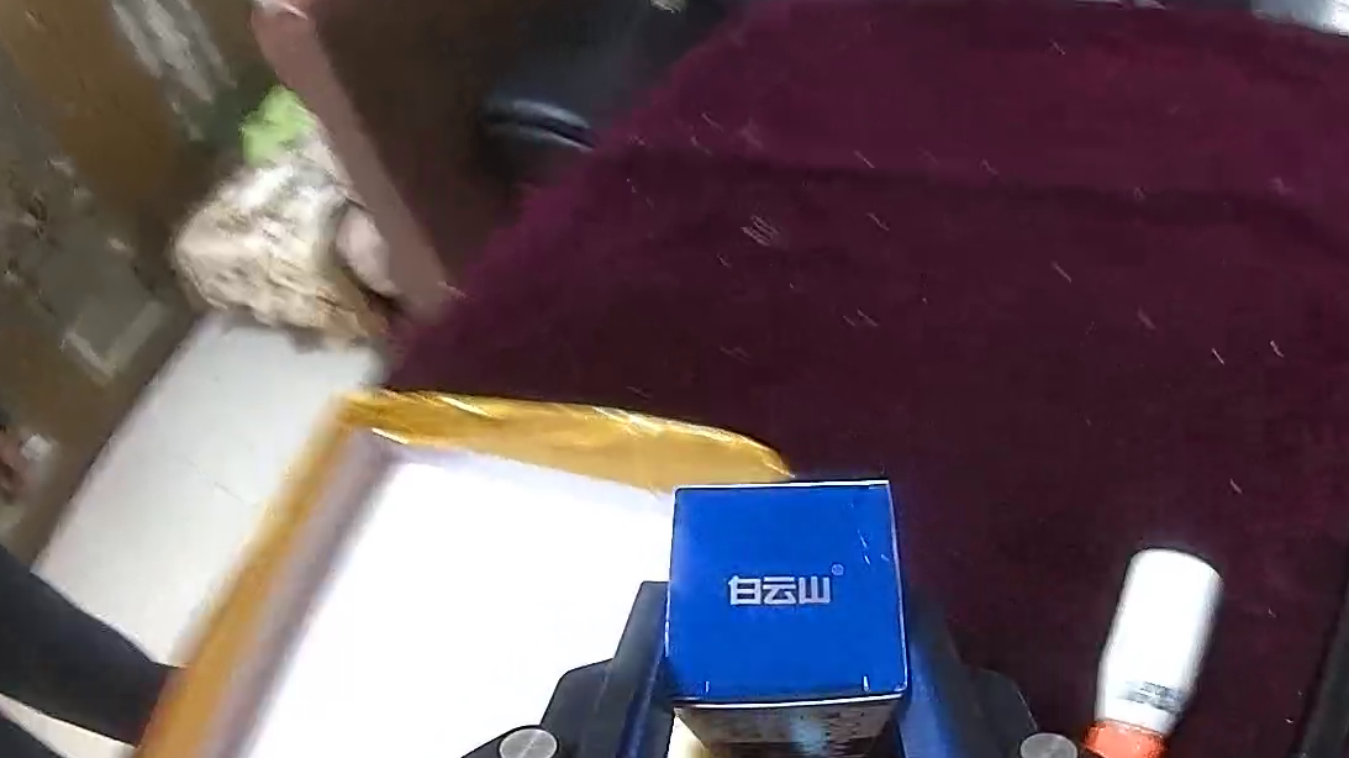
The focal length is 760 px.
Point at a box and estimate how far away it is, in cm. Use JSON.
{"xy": [786, 622], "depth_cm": 10.6}
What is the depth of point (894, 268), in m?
0.323
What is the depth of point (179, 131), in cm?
203.1
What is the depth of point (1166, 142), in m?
0.333
